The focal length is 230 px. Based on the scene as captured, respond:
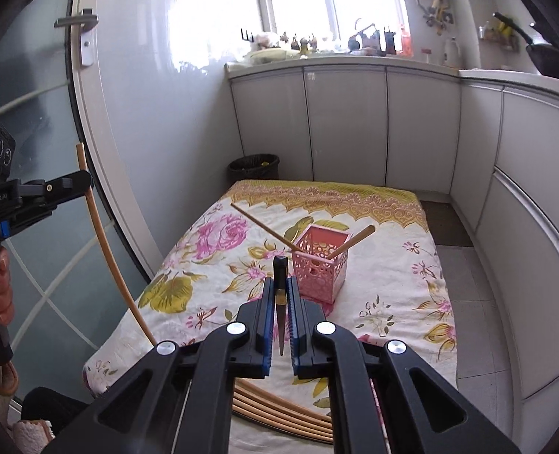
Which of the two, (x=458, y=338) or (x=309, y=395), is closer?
(x=309, y=395)

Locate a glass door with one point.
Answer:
(39, 244)

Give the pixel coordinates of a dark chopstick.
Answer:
(280, 272)

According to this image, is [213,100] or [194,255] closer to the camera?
[194,255]

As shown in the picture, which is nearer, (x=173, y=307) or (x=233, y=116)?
(x=173, y=307)

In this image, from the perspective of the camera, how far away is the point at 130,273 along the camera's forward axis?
499mm

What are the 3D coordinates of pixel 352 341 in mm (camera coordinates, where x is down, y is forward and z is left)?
(40, 69, -25)

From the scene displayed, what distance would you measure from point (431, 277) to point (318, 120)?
0.925 m

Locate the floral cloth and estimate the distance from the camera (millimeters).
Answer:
(387,310), 317 millimeters

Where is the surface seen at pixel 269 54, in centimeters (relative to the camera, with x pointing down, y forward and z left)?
(-100.0, 103.4, 6.0)

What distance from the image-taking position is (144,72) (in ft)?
1.716

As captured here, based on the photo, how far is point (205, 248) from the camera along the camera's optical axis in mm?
517

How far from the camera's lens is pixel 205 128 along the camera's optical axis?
2.984 ft

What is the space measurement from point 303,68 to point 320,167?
537 millimetres

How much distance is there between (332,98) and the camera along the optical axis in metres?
0.940

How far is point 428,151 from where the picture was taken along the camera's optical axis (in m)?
0.924

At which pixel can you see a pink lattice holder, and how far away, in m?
(321, 260), 0.302 m

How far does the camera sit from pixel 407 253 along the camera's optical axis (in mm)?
413

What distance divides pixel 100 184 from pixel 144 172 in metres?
0.265

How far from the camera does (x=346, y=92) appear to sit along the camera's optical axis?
90.2cm

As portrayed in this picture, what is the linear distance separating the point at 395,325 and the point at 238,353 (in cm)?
31.4
